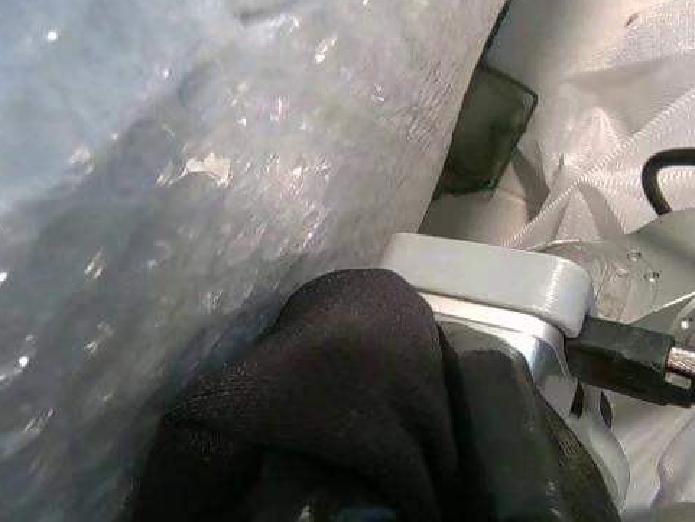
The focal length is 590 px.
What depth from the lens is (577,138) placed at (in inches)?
15.62

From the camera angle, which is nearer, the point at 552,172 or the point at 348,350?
the point at 348,350

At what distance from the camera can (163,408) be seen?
0.082m

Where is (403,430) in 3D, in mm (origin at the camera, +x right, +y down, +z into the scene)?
(6, 18, 62)

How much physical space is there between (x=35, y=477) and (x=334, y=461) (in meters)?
0.042

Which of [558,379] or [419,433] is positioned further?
[558,379]

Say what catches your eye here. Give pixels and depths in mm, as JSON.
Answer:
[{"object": "bunched black cloth", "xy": [350, 372], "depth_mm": 67}]

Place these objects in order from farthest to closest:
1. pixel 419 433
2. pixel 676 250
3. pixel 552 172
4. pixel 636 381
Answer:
pixel 552 172, pixel 676 250, pixel 636 381, pixel 419 433

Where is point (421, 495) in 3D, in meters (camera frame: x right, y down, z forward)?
(0.008, 0.024, 0.060)

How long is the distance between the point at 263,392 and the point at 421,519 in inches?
0.88

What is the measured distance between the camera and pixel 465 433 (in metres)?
0.066

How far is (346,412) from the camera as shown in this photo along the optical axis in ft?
0.205

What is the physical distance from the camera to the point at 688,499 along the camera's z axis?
0.938 feet

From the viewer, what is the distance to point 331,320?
0.247 feet

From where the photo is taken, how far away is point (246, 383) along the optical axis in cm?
7.1

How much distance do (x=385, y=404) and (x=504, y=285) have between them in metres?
0.052

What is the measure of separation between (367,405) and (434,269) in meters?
0.050

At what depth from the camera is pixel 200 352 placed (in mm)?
83
